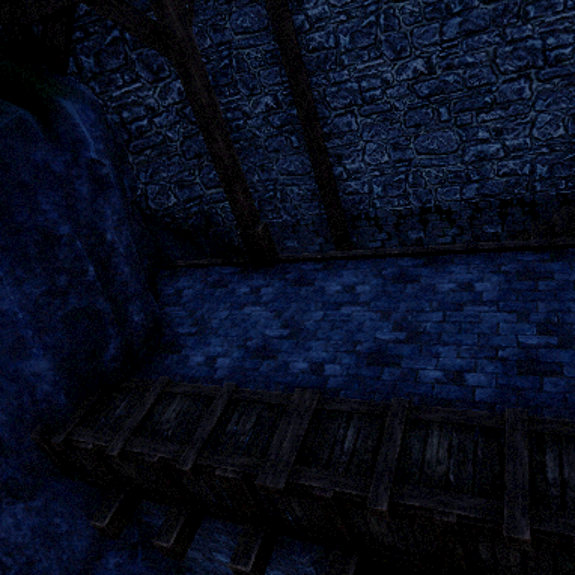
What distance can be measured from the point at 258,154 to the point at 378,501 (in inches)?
322

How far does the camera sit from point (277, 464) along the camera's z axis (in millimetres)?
4623

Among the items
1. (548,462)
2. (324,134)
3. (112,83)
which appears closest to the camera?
(548,462)

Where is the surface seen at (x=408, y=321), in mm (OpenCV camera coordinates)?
(1430, 391, 5829)

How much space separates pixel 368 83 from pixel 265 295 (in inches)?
182

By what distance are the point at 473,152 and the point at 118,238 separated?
21.5 ft

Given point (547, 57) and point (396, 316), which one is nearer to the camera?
point (396, 316)

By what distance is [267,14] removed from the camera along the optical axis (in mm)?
8684

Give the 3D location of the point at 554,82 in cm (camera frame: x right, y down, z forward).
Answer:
(433, -336, 789)

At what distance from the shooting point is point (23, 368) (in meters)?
6.16

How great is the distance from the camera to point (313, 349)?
5.90 m

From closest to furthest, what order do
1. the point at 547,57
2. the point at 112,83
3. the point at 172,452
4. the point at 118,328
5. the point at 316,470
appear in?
the point at 316,470
the point at 172,452
the point at 118,328
the point at 547,57
the point at 112,83

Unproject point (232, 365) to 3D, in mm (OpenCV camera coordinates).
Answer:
(-707, 969, 6114)

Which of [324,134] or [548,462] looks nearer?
[548,462]

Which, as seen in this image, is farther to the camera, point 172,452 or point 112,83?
point 112,83

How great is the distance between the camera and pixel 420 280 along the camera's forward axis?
21.0ft

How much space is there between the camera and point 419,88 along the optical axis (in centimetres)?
863

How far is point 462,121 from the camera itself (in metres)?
8.74

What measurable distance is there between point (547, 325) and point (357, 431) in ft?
7.51

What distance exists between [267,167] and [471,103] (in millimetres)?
4361

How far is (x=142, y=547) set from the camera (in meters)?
6.83

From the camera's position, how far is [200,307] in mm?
7440

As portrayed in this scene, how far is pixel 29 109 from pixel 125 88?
103 inches
